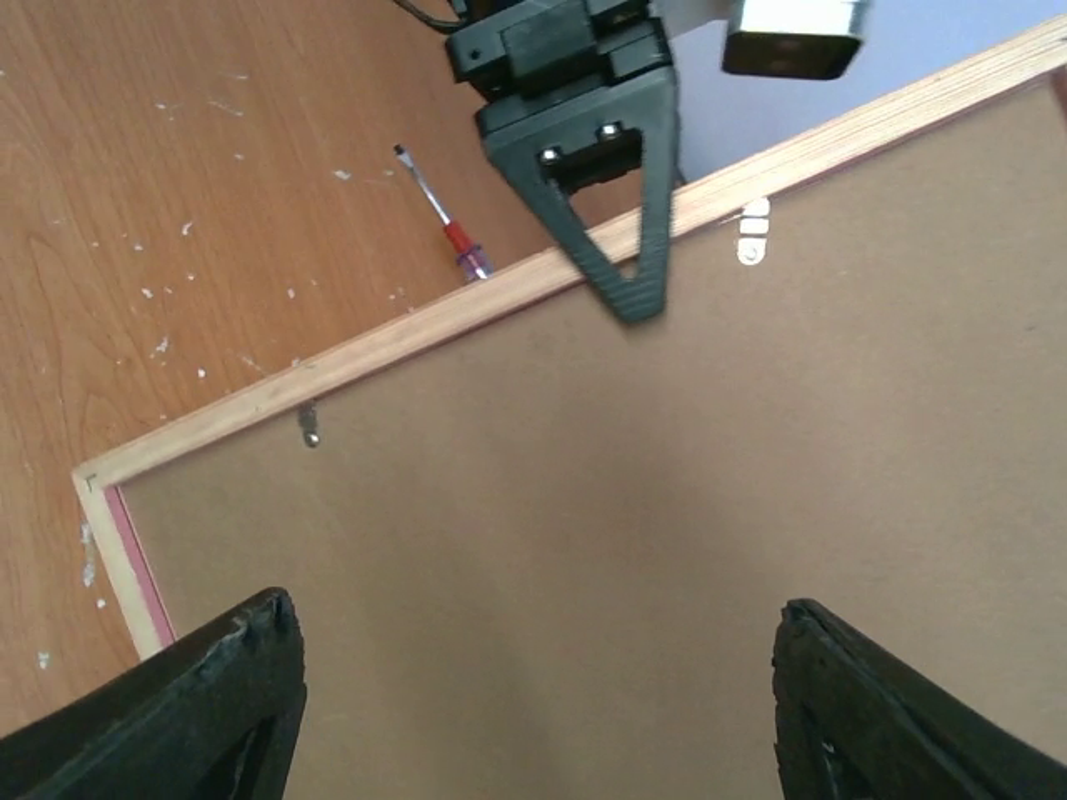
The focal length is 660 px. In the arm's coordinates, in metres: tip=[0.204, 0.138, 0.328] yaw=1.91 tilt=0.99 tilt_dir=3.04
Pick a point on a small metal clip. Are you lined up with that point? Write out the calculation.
Small metal clip: pixel (305, 415)
Going straight down, the gripper lands at: (218, 643)
Error right in the picture ~ 0.000 m
Error up in the picture ~ 0.088 m
Picture right, in the arm's axes = (cos(yaw), sin(yaw)) = (cos(1.91), sin(1.91)) = (-0.333, 0.943)
Picture up, in the arm's axes = (-sin(yaw), cos(yaw)) = (-0.943, -0.333)
Move = error right * picture right + error up * picture up = 0.000 * (-0.333, 0.943) + 0.088 * (-0.943, -0.333) = (-0.083, -0.029) m
New position = tip + move = (0.204, 0.138) + (-0.083, -0.029) = (0.121, 0.109) m
Distance to move = sqrt((-0.083)**2 + (-0.029)**2) = 0.088 m
Lined up (within 0.02 m)? 0.088 >= 0.02, so no
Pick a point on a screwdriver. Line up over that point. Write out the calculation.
Screwdriver: pixel (472, 259)
Going straight down, the gripper lands at: (218, 643)
Error right in the picture ~ 0.133 m
Error up in the picture ~ 0.277 m
Picture right, in the arm's axes = (cos(yaw), sin(yaw)) = (cos(1.91), sin(1.91)) = (-0.333, 0.943)
Picture up, in the arm's axes = (-sin(yaw), cos(yaw)) = (-0.943, -0.333)
Move = error right * picture right + error up * picture up = 0.133 * (-0.333, 0.943) + 0.277 * (-0.943, -0.333) = (-0.306, 0.033) m
New position = tip + move = (0.204, 0.138) + (-0.306, 0.033) = (-0.102, 0.171) m
Distance to move = sqrt((-0.306)**2 + 0.033**2) = 0.308 m
Lined up before moving (within 0.02 m)? 0.308 >= 0.02, so no
